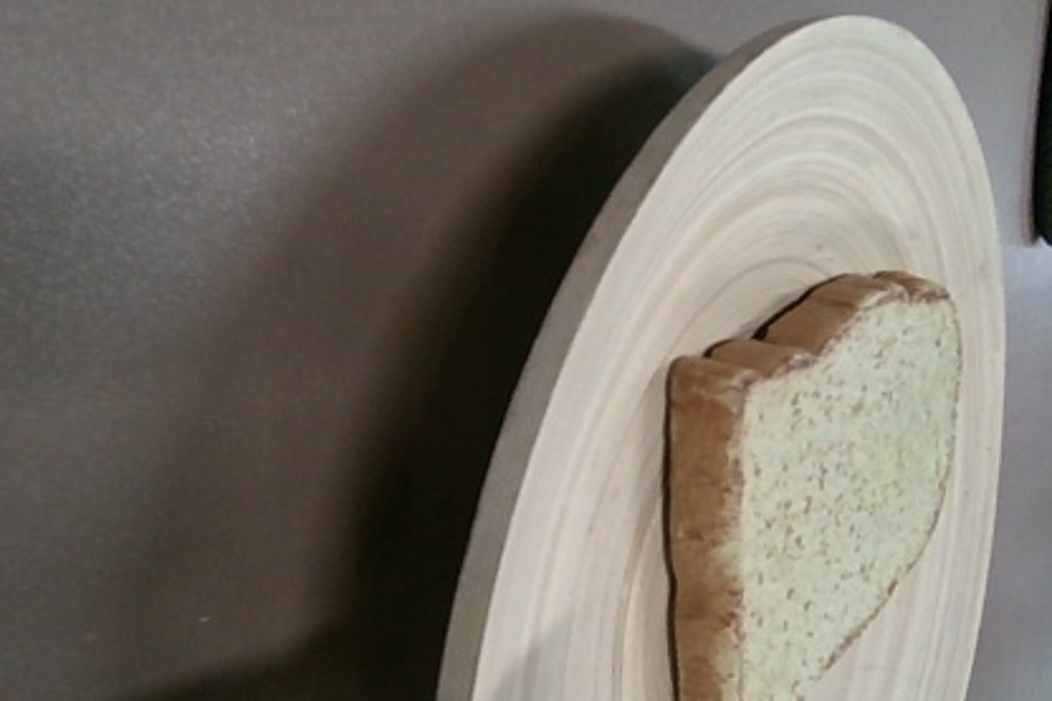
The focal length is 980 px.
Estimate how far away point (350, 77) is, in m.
0.163
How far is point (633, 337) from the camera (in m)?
0.191
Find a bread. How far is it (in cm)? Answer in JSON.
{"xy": [810, 434], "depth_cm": 25.1}
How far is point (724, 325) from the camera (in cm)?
24.2
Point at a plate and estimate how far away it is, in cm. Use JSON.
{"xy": [820, 158], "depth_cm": 24.5}
